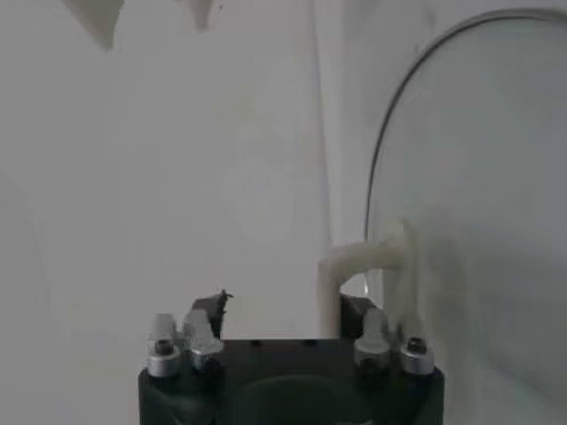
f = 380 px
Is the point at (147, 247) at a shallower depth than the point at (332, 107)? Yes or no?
No.
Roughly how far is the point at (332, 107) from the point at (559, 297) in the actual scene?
Approx. 312 millimeters.
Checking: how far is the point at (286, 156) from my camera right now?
Approx. 528 millimeters.
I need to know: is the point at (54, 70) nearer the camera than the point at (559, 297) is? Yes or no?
No.
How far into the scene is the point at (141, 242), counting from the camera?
Approx. 502 millimeters.
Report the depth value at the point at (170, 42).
Approx. 500 millimeters.
